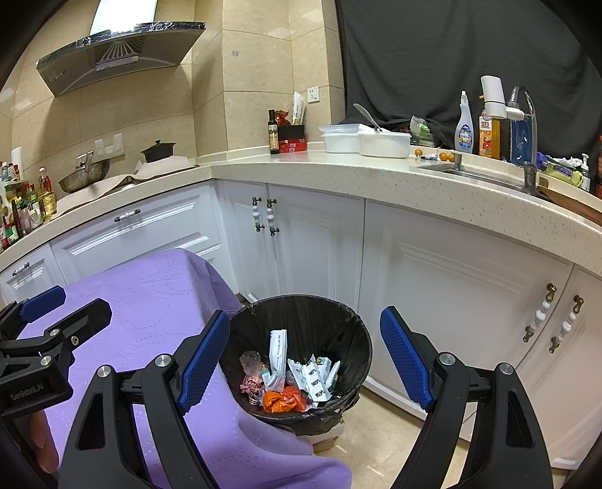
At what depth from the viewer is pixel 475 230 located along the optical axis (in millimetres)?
300

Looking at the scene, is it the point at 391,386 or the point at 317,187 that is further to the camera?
the point at 391,386

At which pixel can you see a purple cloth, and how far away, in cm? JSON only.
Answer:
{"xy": [151, 300], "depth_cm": 35.3}

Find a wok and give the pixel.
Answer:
[84, 177]

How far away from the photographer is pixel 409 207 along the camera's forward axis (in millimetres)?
385

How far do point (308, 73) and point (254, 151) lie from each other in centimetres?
56.3

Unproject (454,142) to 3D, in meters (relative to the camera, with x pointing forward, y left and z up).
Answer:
(0.701, -0.597, 0.442)

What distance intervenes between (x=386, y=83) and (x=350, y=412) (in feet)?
4.528

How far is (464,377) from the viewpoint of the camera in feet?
0.200

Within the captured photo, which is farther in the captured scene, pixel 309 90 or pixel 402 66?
pixel 309 90

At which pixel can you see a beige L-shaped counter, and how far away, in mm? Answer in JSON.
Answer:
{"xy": [339, 170], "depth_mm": 438}

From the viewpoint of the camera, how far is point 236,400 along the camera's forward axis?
0.213m

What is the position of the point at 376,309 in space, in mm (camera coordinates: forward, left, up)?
(543, -177, -137)

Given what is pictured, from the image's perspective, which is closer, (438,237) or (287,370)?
(438,237)

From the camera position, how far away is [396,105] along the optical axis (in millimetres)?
819

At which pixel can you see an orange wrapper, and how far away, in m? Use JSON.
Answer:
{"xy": [281, 400], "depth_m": 0.360}

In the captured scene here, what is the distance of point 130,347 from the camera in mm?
250

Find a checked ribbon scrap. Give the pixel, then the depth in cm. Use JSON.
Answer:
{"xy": [251, 387], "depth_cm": 38.3}

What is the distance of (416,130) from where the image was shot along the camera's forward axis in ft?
2.458

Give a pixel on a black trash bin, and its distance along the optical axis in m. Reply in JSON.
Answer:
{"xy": [350, 331], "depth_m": 0.414}

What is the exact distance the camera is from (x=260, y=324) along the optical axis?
46.1 cm

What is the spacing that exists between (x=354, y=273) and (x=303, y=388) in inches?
11.76

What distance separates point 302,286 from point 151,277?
1.531 feet
